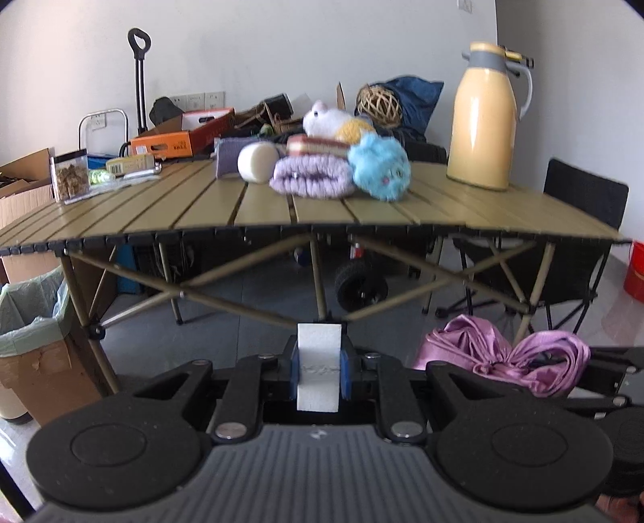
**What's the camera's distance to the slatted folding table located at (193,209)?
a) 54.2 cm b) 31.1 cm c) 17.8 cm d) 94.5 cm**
b

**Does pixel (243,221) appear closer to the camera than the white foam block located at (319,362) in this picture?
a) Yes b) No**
b

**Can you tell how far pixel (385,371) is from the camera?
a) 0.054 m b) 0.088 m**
b

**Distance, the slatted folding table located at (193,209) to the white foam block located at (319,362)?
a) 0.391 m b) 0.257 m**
b

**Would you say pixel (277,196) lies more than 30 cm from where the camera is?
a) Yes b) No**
a

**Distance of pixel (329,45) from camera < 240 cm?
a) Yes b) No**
a

